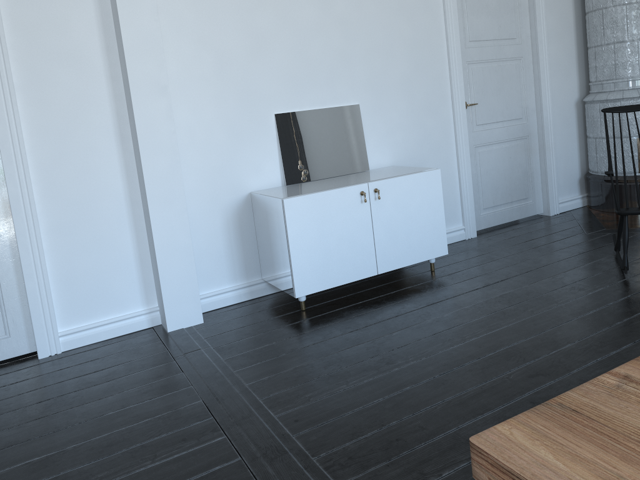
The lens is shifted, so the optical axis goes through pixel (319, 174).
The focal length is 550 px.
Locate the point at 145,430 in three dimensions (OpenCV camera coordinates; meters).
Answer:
(-0.72, 1.06, 2.29)

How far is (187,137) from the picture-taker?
139 inches

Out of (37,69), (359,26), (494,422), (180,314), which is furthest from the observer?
(359,26)

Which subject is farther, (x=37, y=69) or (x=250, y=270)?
(x=250, y=270)

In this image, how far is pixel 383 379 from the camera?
2479mm

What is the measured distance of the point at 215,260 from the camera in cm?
367

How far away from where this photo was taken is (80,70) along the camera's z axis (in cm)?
323

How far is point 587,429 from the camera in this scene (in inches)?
32.1

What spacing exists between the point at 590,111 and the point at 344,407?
13.1 feet

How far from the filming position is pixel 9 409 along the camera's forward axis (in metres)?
2.61

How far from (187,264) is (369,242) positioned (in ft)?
3.77

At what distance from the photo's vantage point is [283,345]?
2.97m

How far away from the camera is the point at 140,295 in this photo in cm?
345

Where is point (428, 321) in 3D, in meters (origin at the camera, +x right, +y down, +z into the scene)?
(0.60, 0.82, 3.05)

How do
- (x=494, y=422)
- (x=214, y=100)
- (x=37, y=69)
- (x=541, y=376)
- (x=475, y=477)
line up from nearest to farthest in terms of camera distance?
(x=475, y=477), (x=494, y=422), (x=541, y=376), (x=37, y=69), (x=214, y=100)

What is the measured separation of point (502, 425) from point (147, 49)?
2914 mm

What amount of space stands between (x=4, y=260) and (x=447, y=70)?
3.44 meters

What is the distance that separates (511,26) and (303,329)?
11.0 ft

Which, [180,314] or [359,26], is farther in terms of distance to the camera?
[359,26]

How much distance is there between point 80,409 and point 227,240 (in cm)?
141

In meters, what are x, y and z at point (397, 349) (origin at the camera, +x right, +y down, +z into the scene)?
(0.39, 0.88, 2.76)

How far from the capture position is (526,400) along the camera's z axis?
2178mm
